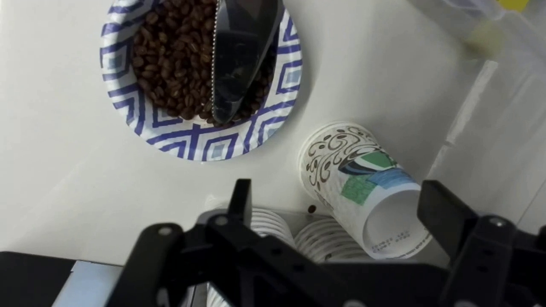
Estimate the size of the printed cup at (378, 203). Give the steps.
Physical span ≈ 13.6 cm
Opposite edges: (312, 135), (422, 247)
Span in the image = √((422 - 312)² + (247 - 135)²) = 157 px
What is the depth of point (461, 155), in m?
0.360
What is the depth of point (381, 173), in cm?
22.6
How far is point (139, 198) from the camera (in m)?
0.300
